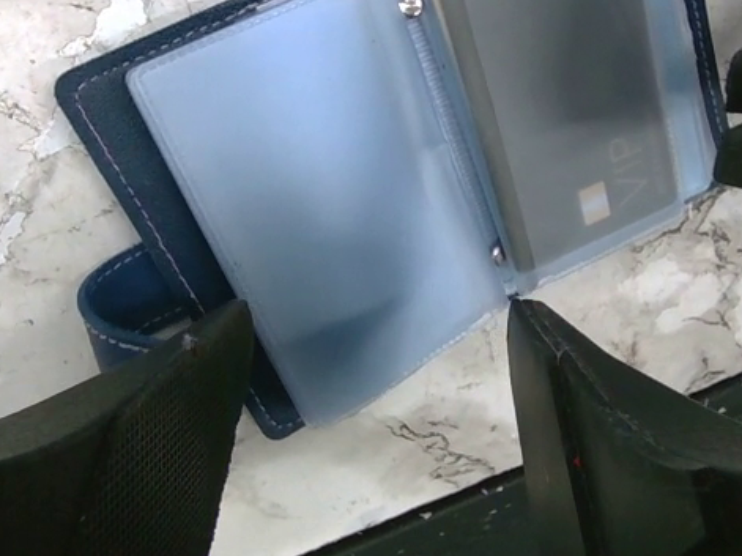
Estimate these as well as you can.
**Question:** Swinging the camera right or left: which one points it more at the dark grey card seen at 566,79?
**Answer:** Right

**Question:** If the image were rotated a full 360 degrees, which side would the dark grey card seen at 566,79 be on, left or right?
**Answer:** Right

